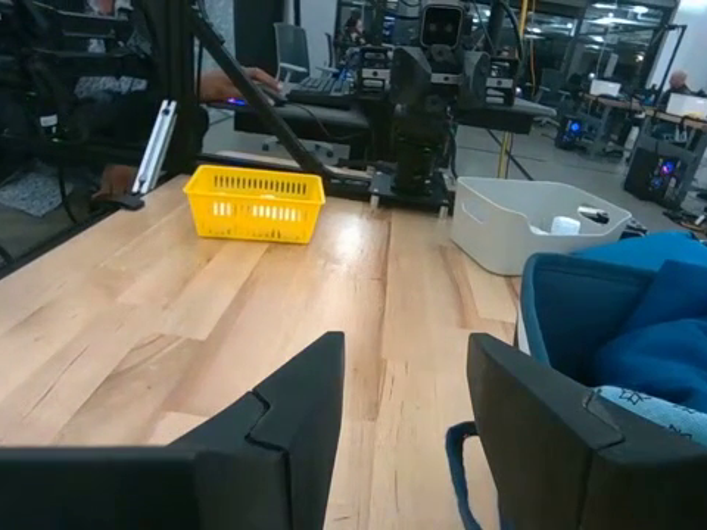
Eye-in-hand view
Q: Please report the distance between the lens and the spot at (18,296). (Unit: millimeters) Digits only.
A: 398
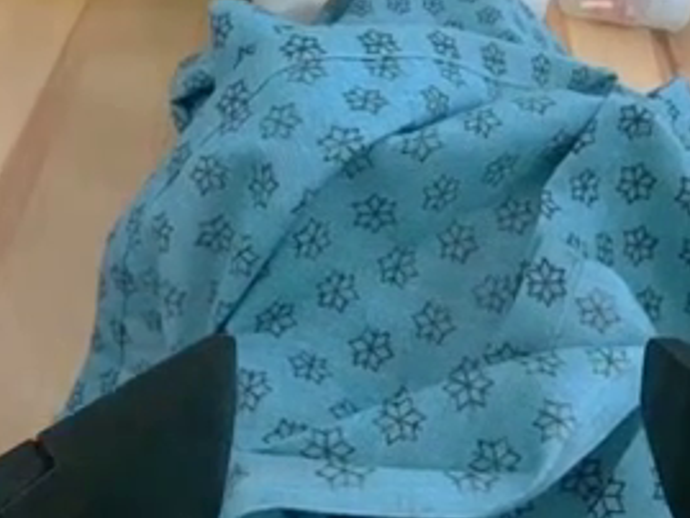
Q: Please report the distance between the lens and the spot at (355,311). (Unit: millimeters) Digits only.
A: 182
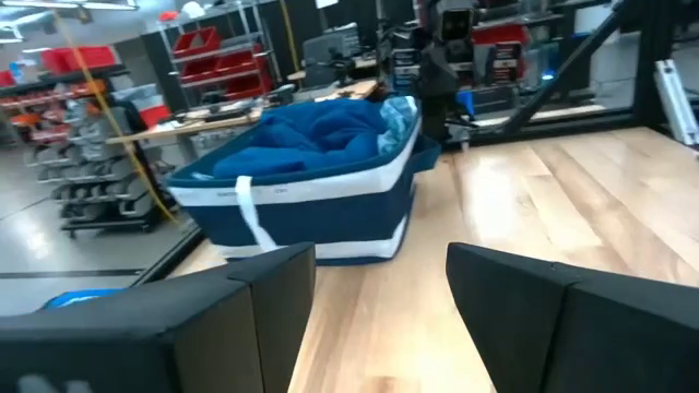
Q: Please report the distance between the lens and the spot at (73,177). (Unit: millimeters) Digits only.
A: 2428
